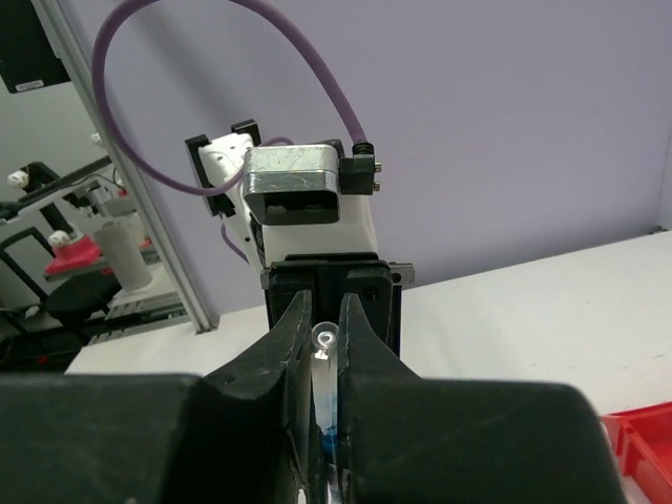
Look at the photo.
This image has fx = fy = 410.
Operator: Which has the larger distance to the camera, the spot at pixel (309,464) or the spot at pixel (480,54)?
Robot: The spot at pixel (480,54).
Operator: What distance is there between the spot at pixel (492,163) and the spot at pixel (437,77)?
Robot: 201 millimetres.
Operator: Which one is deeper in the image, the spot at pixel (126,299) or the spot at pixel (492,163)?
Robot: The spot at pixel (126,299).
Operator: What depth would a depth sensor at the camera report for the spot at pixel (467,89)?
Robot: 724 millimetres.
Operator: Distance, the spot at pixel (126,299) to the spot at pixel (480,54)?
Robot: 1010 millimetres.
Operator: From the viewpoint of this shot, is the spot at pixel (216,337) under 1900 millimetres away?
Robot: Yes.
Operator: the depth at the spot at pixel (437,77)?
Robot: 708 millimetres.
